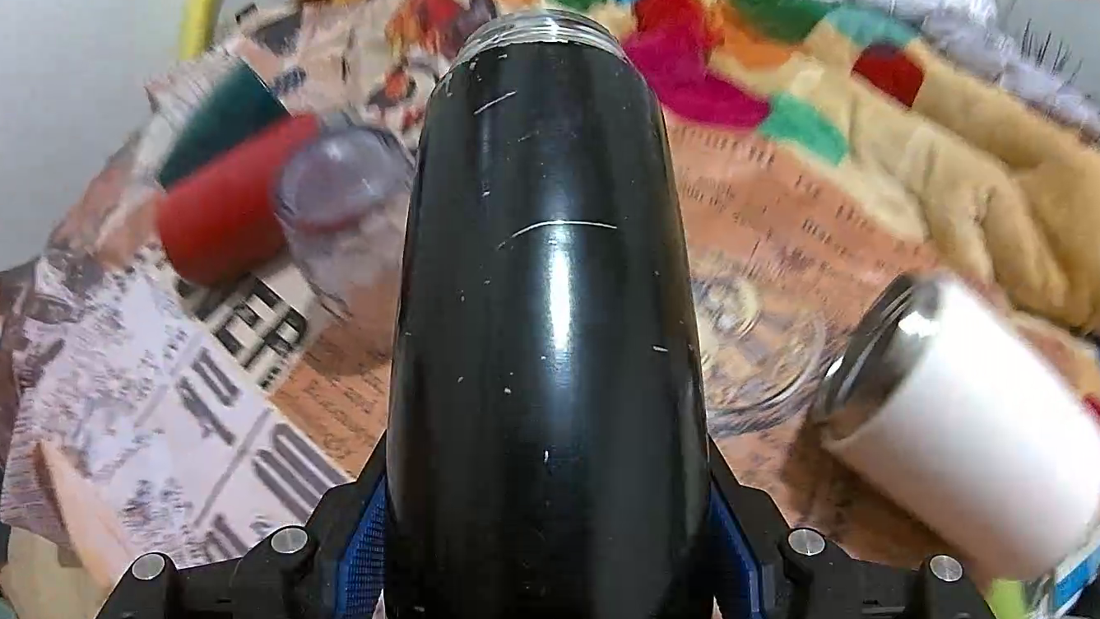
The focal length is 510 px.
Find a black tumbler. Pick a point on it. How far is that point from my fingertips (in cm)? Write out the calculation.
Where the fingertips would meet: pixel (544, 455), depth ~ 12.9 cm
Black tumbler: pixel (549, 589), depth ~ 6.2 cm
Forward = object depth - fingertip depth = 6.2 - 12.9 = -6.7 cm
Right of the fingertips ~ 0.0 cm
Down from the fingertips ~ 0.1 cm
Total distance = sqrt(forward**2 + right**2 + down**2) = sqrt((-6.7)**2 + 0.0**2 + 0.1**2) = 6.7 cm
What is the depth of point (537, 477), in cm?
6.8
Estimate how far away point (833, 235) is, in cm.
33.8
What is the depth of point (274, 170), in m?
0.22
